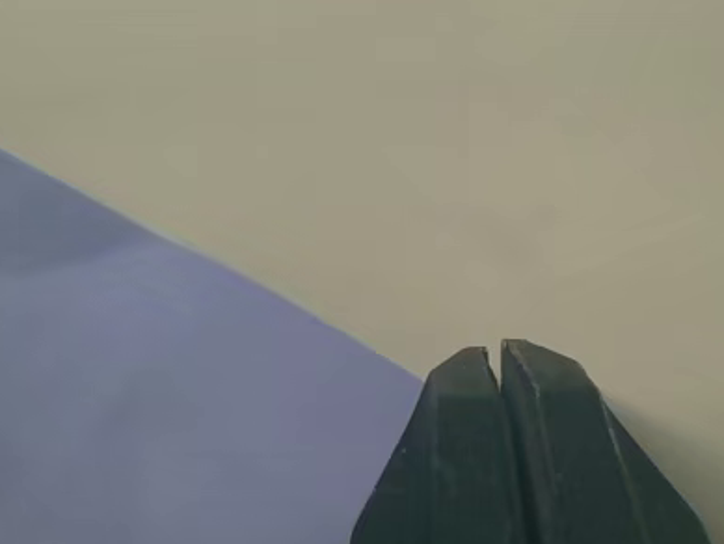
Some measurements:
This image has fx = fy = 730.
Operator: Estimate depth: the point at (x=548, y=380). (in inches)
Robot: 2.9 in
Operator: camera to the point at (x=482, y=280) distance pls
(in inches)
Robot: 4.6 in
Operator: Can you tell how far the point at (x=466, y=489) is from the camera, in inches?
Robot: 2.5 in
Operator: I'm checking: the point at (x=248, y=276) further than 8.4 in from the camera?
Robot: no
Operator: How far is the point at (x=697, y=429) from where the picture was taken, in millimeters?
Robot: 94 mm
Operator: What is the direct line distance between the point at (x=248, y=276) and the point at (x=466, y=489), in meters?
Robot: 0.074 m
